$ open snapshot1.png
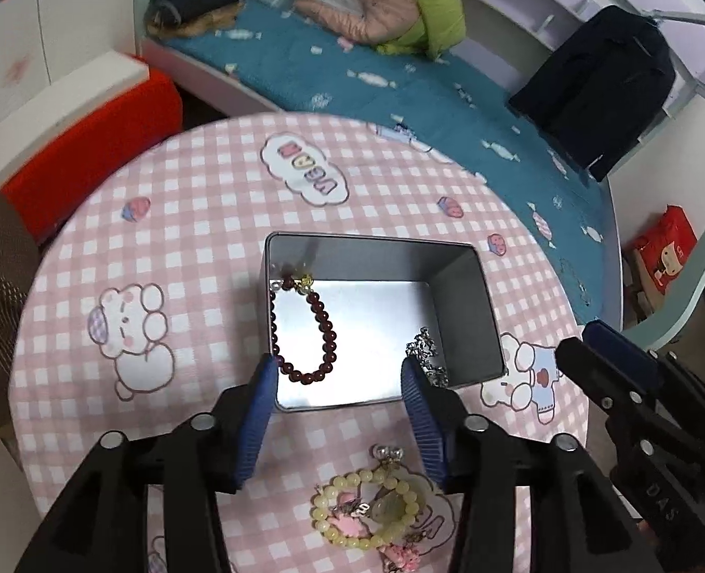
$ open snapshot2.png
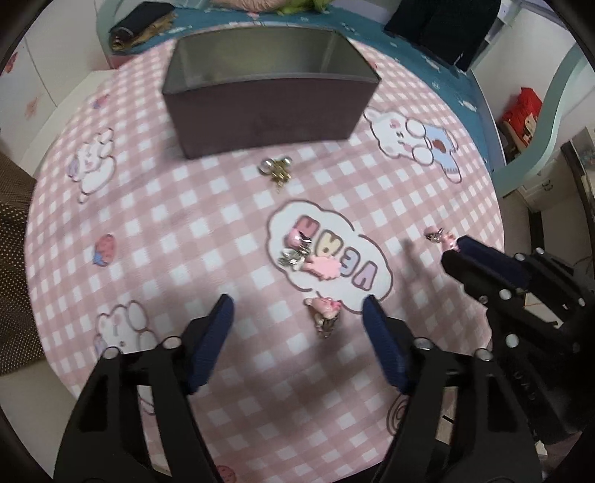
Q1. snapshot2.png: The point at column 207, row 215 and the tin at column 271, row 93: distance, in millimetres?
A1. 88 mm.

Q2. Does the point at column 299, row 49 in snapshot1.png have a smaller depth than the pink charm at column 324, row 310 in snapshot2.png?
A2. No.

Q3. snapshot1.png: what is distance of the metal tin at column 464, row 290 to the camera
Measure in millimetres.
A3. 223 mm.

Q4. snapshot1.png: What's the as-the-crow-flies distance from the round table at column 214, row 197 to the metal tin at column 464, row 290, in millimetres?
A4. 208 mm.

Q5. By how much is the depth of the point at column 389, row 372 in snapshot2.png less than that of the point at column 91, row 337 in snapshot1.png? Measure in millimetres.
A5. 93 mm.

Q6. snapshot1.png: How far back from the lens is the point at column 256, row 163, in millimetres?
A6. 261 mm.

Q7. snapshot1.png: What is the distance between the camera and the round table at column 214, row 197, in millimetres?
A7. 235 mm.

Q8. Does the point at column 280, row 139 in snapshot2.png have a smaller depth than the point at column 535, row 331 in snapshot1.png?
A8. Yes.

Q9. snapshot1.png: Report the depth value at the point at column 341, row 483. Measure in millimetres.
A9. 184 mm.

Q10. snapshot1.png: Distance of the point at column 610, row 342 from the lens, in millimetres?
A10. 133 mm.

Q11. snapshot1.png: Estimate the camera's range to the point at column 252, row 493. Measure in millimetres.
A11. 165 mm.

